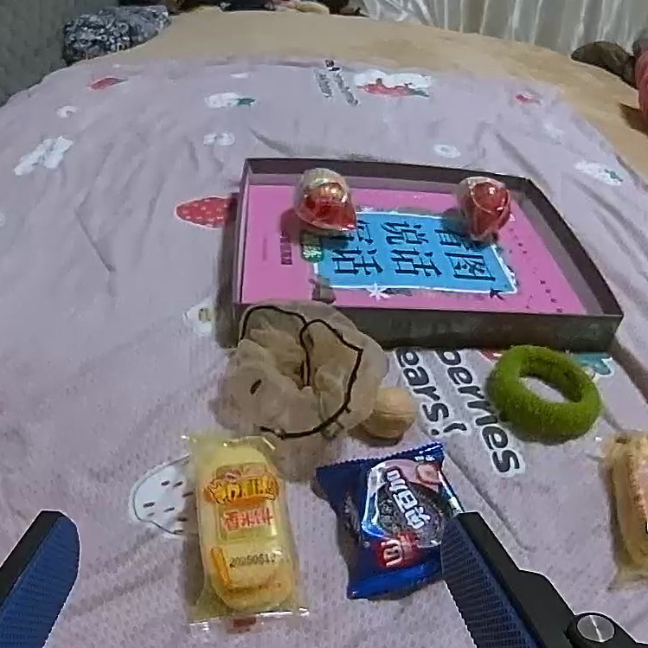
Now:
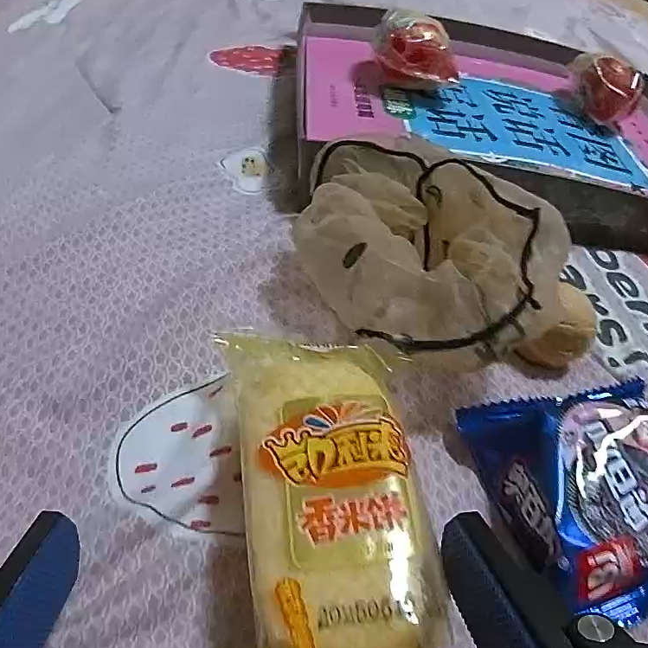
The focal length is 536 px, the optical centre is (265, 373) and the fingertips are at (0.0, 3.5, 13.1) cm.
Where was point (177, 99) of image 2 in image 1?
[155, 257]
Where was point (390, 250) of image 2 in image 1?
[278, 380]
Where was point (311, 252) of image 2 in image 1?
[235, 383]
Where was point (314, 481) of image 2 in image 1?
[230, 504]
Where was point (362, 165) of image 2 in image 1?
[269, 322]
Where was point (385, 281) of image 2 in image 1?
[274, 399]
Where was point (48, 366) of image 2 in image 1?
[90, 452]
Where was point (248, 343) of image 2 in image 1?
[200, 437]
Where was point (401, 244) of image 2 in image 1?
[284, 376]
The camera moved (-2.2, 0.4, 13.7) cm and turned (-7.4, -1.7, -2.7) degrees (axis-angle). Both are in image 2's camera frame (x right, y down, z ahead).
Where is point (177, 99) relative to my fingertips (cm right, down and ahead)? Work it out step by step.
Same point in image 1: (155, 257)
Lens distortion: too large to triangulate
Estimated depth: about 28.1 cm
Right of the camera: about -5.1 cm
Down from the camera: about -16.0 cm
Offset = (right, down, depth) - fingertips = (-5.1, -16.0, 28.1) - (0.0, 3.5, 13.1) = (-5.1, -19.5, 15.0) cm
Is that point where the fingertips would close? no
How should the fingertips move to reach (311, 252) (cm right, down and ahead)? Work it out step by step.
Same point in image 1: (235, 383)
Lens distortion: small
Without the rotation = (235, 383) rotated by (7.4, 1.7, 2.7) degrees = (252, 313)
Disparity in y = 313 - 252 = 61 px
Pixels from centre = 313 - 373 = -60 px
Depth = (focal length * move down - pixels from centre * move ahead) / disparity = (536 * 0.4 - (-60) * 13.7) / 61 = (214.4 - (-822)) / 61 = 1036.4 / 61 = 17.0 cm
Right of the camera = (x - centre x) * depth / focal length = (311 - 265) * 17.0 / 536 = 1.5 cm
Down from the camera = (y - centre y) * depth / focal length = (252 - 373) * 17.0 / 536 = -3.8 cm
Offset = (right, down, depth) - fingertips = (1.5, -3.8, 17.0) - (0.0, 3.5, 13.1) = (1.5, -7.3, 3.9) cm
Is that point where the fingertips would close? no
